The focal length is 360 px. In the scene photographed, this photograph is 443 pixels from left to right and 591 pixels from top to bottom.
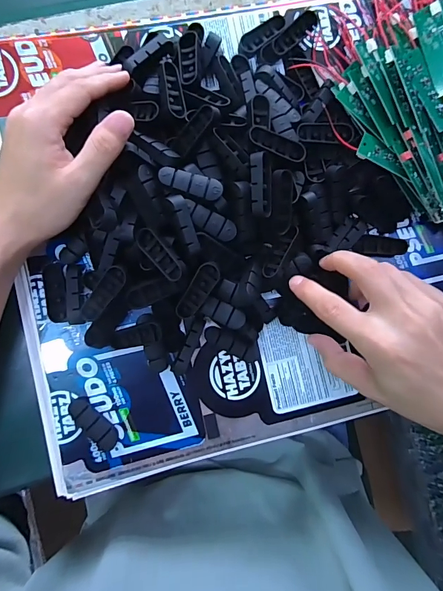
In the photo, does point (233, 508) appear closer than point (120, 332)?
No

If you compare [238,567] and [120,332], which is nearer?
[120,332]

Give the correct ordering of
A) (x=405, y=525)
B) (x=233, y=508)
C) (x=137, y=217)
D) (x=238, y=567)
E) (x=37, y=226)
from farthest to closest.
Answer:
(x=405, y=525) > (x=233, y=508) > (x=238, y=567) > (x=137, y=217) > (x=37, y=226)

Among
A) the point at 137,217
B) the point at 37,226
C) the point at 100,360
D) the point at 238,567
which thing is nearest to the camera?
the point at 37,226

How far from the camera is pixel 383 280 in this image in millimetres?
252

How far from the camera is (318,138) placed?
0.299m

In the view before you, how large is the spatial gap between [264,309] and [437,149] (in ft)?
0.672

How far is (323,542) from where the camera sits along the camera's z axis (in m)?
0.366

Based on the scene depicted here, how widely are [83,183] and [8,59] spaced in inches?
5.90

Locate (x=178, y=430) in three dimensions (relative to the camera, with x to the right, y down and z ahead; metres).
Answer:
(-0.037, 0.111, 0.313)

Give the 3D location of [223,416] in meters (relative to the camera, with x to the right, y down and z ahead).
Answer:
(0.001, 0.101, 0.316)

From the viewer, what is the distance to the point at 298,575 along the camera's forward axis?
335 mm

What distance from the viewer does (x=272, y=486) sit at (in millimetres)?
431

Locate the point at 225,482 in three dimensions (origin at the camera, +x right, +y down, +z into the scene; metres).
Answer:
(0.004, 0.207, 0.424)

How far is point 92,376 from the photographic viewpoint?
0.303m

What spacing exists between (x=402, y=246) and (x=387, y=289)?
0.095 meters

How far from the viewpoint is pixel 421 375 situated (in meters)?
0.245

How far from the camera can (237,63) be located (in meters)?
0.306

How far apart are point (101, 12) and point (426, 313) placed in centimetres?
37.1

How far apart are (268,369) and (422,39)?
30.0cm

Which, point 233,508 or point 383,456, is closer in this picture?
point 233,508

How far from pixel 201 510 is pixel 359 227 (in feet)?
1.043

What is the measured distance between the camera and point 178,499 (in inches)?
15.61
